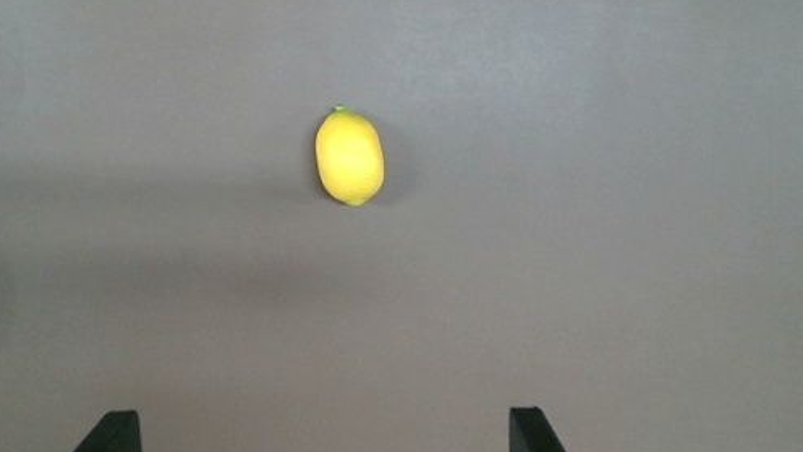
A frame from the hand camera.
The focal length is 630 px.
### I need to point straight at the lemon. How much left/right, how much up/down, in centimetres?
0.0 centimeters right and 3.4 centimeters up.

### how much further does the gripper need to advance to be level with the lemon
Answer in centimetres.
39.8 centimeters.

